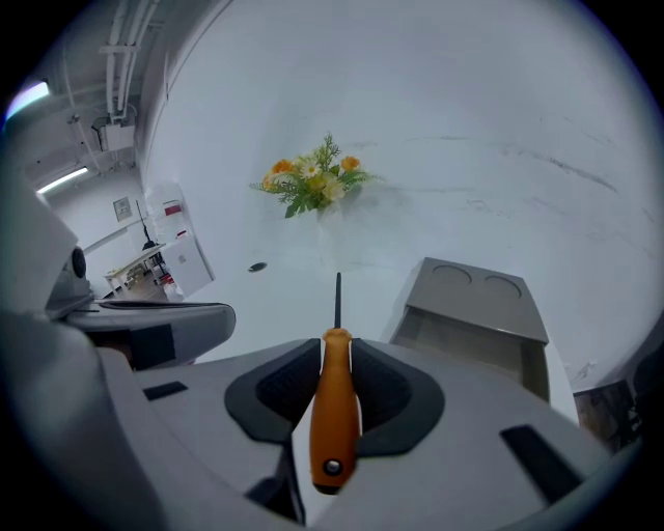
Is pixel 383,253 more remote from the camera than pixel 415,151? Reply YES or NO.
YES
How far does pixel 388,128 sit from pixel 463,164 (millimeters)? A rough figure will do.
About 166 millimeters, straight-line.
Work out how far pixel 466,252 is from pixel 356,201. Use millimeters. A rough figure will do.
It comes to 283 millimeters.
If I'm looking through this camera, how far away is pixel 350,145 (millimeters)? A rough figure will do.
Close to 305 millimeters.
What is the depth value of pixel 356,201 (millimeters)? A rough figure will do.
Its depth is about 364 millimeters.
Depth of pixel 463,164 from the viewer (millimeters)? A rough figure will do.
Maybe 224 millimeters.
